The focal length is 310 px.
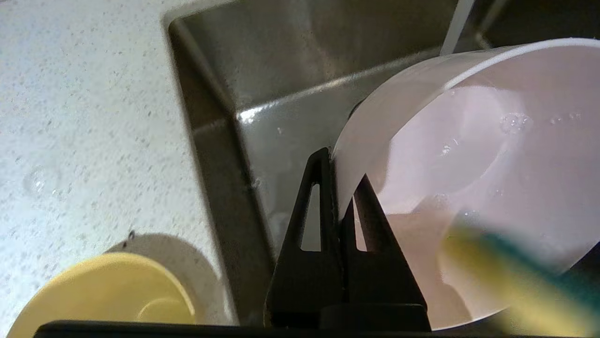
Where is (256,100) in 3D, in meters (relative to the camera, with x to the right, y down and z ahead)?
(-0.076, -0.125, 0.522)

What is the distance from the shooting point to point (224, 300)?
225 millimetres

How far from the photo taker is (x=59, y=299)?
195 millimetres

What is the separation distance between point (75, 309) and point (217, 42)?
32.7cm

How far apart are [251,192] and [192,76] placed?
195 millimetres

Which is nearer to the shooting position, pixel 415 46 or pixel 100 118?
pixel 100 118

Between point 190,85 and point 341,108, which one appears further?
point 341,108

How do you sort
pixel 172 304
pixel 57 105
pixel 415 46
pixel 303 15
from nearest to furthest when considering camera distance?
pixel 172 304 → pixel 57 105 → pixel 303 15 → pixel 415 46

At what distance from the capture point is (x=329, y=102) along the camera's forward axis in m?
0.537

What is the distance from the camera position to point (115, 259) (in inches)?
7.40

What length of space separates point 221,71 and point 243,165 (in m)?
0.148

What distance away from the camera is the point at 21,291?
23.6 cm

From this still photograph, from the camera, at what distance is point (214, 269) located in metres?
0.232

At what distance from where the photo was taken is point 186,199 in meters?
0.253

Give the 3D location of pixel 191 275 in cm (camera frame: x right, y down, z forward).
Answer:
(-8.3, 7.7, 23.0)

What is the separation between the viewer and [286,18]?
396 mm

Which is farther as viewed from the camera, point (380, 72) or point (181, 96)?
point (380, 72)

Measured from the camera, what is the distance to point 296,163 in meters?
0.505

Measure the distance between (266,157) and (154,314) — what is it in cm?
32.0

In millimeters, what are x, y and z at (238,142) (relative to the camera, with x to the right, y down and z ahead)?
(-104, -53, 514)

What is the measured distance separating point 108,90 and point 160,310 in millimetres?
215

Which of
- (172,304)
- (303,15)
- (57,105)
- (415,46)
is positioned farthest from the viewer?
(415,46)

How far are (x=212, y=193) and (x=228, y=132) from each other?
0.221 metres
